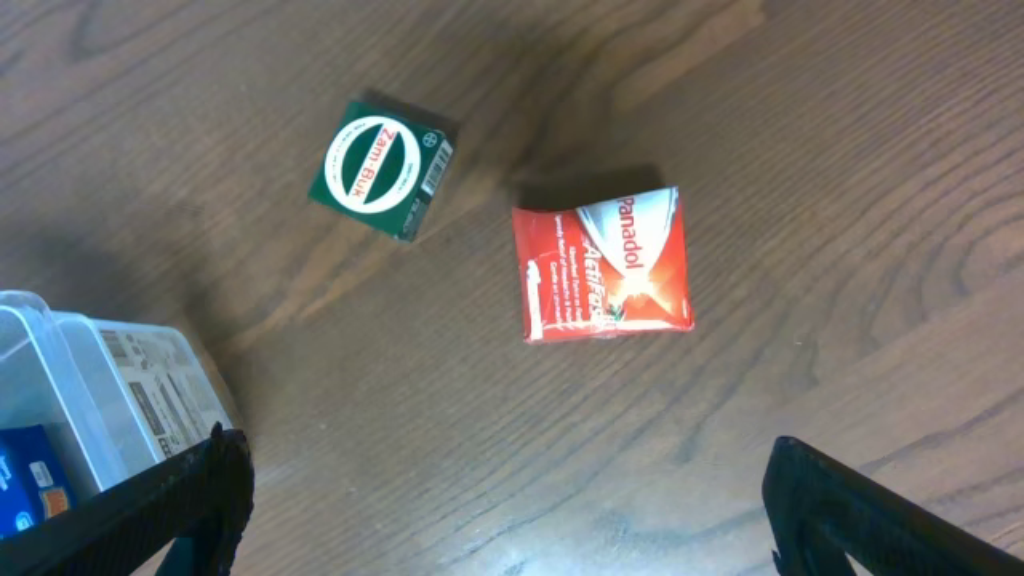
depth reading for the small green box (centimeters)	29
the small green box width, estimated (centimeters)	6
